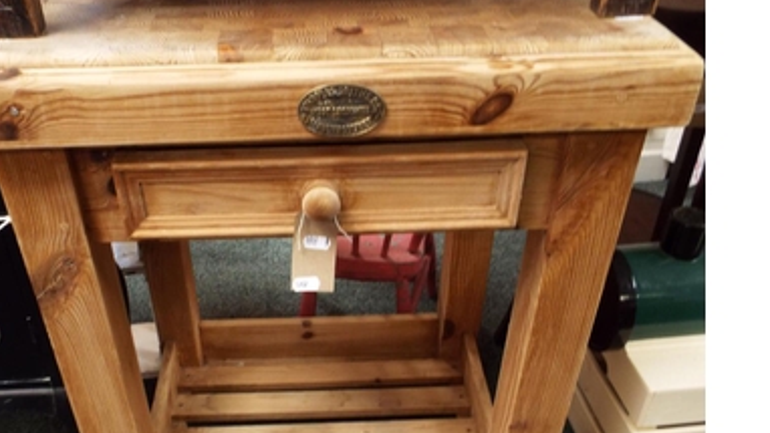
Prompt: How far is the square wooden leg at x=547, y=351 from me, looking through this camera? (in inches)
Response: 39.9 in.

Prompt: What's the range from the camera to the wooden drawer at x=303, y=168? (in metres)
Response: 0.868 m.

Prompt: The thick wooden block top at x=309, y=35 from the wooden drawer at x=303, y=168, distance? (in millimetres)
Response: 119 mm.

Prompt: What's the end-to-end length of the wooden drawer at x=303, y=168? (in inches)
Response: 14.5 in.

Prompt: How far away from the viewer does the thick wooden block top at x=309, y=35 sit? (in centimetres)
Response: 86.6 cm.

